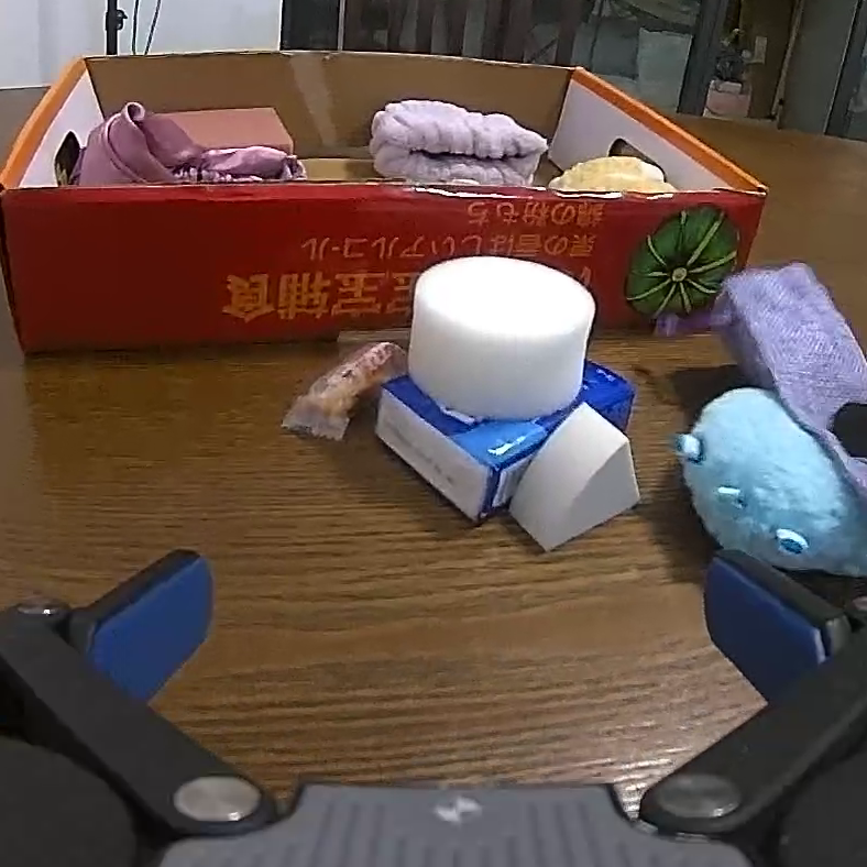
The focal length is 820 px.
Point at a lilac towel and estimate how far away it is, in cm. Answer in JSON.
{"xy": [453, 141], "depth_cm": 45.9}
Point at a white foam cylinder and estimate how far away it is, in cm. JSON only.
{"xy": [503, 339], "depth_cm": 24.4}
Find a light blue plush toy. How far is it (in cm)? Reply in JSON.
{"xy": [778, 498], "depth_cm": 23.0}
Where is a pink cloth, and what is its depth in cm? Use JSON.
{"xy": [167, 152], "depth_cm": 34.7}
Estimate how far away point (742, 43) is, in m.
2.937
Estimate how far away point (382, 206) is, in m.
0.298
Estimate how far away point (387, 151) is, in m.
0.455
